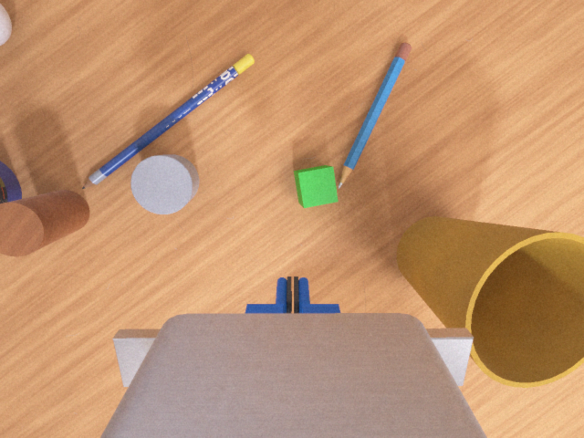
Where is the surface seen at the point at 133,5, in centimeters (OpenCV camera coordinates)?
(-10.3, -13.8, 22.4)

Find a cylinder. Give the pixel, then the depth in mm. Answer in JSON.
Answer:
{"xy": [40, 221], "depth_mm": 187}

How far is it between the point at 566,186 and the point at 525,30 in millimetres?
133

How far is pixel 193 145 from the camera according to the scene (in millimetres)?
246

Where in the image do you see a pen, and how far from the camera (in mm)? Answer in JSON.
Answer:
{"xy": [170, 120], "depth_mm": 234}

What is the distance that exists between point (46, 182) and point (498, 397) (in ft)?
1.40

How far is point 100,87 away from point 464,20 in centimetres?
26.3

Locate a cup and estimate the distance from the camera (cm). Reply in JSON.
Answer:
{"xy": [513, 299], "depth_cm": 24.0}

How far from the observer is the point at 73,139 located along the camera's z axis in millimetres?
234

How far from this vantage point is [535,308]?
8.86 inches

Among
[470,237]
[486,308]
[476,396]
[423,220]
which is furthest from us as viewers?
[476,396]

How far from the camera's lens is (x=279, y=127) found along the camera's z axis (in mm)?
252

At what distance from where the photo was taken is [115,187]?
0.24m

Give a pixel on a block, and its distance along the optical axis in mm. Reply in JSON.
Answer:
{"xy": [316, 186], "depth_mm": 241}

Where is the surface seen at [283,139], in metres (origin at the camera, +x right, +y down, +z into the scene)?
(-0.006, -0.059, 0.254)

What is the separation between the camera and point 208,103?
0.24 metres

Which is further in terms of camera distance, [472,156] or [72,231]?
[472,156]

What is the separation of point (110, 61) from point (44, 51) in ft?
0.13

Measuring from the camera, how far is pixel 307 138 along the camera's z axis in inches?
10.09

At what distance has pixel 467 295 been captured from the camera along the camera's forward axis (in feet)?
0.58

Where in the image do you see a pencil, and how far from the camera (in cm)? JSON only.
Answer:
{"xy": [375, 109], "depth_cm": 25.1}

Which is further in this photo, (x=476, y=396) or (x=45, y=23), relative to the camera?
(x=476, y=396)
